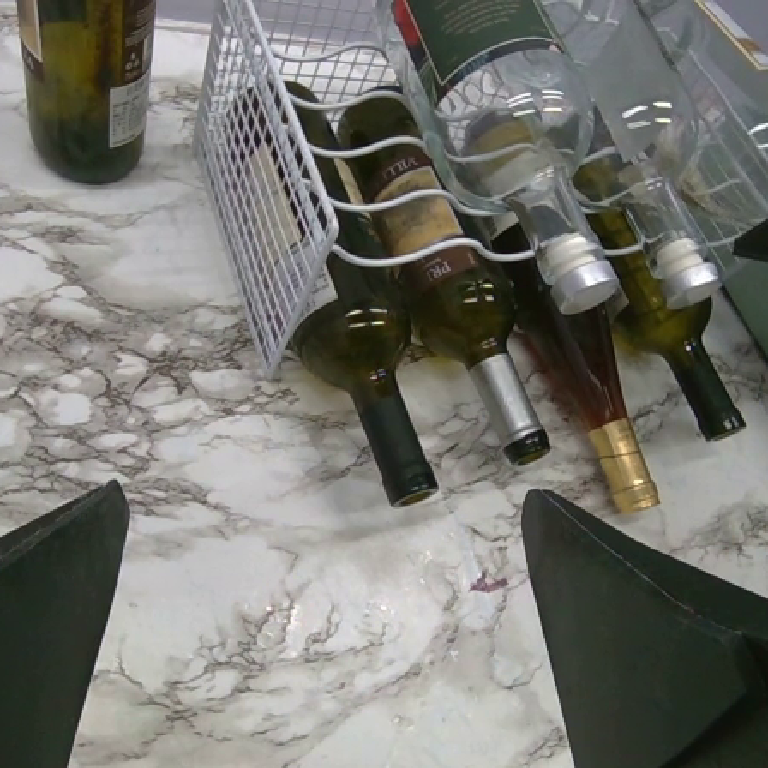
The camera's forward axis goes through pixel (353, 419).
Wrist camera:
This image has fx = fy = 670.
1. Estimate the black-necked bottle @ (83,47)'s position minus the fingertip point, component-wise along the camera axes x right, y down, z forward, in cm.
(-14.4, -22.6, 22.1)
